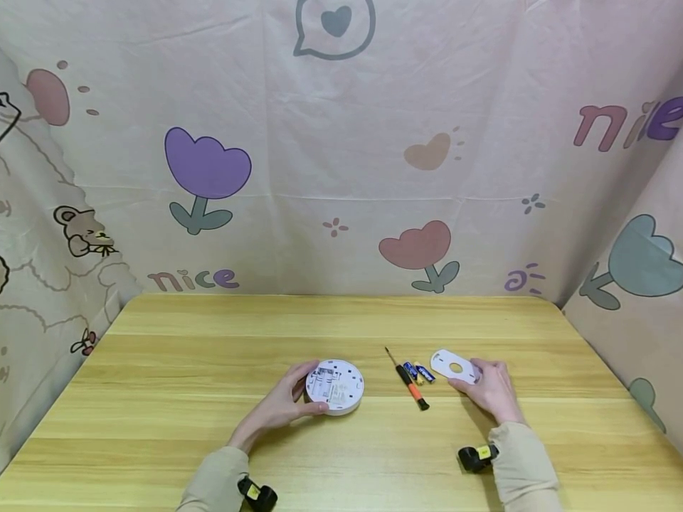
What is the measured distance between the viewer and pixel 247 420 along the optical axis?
454mm

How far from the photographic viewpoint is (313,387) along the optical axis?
55.2 cm

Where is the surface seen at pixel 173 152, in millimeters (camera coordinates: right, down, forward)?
(-279, -191, 528)

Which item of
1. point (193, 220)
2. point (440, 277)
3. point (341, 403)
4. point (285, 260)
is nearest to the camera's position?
point (341, 403)

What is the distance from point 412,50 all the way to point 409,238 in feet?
1.176

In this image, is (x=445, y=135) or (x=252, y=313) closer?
(x=445, y=135)

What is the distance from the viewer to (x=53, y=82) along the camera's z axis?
1.404 feet

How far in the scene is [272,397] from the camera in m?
0.486

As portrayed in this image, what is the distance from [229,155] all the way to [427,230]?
0.407m

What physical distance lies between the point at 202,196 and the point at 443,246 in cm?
49.3

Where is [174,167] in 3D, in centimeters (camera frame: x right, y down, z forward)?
(-28.5, -16.8, 54.4)

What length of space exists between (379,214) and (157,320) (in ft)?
1.751

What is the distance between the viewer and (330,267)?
2.373ft

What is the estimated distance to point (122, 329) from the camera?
25.96 inches

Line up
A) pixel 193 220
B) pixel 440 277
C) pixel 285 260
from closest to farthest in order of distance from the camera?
pixel 193 220 < pixel 285 260 < pixel 440 277

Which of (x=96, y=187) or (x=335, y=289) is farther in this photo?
(x=335, y=289)

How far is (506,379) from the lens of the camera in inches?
22.04

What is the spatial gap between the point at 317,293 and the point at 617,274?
1.883 ft

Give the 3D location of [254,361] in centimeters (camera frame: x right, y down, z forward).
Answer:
(-16.6, 22.4, 61.8)

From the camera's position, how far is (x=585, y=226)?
0.674 meters

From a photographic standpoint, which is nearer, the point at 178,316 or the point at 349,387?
the point at 349,387

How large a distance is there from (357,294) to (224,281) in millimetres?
314

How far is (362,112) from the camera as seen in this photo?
0.500 metres
